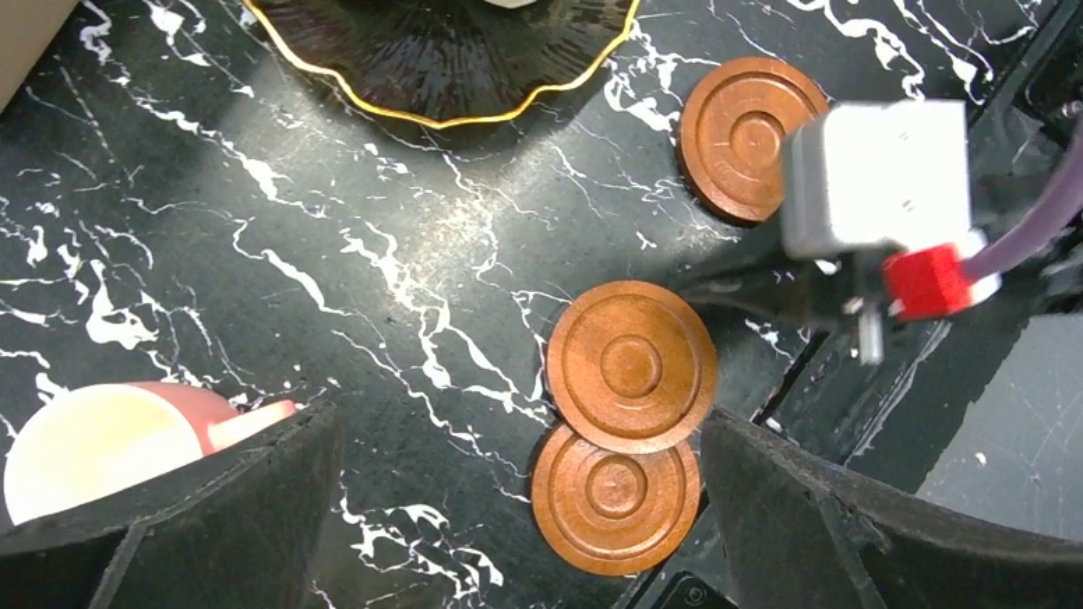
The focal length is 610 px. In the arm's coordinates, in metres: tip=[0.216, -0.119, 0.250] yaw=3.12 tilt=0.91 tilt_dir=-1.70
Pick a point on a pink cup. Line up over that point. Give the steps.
Pink cup: pixel (102, 449)
Spot straight below the gripper: (472, 378)
Gap right in the picture ≈ -0.176 m
Gap up in the picture ≈ -0.031 m
Picture right, in the arm's axes = (cos(yaw), sin(yaw)) = (cos(3.12), sin(3.12)) = (-1.000, 0.022)
Picture up, in the arm's axes = (-sin(yaw), cos(yaw)) = (-0.022, -1.000)
Move = gap right × picture right + gap up × picture up = -0.176 × (-1.000, 0.022) + (-0.031) × (-0.022, -1.000) = (0.177, 0.027) m
Target = tip + move = (0.216, -0.119) + (0.177, 0.027) = (0.393, -0.092) m
Distance to move = √(0.177² + 0.027²) = 0.179 m
Lined up to begin with (within 0.02 m)? 0.179 ≥ 0.02, so no
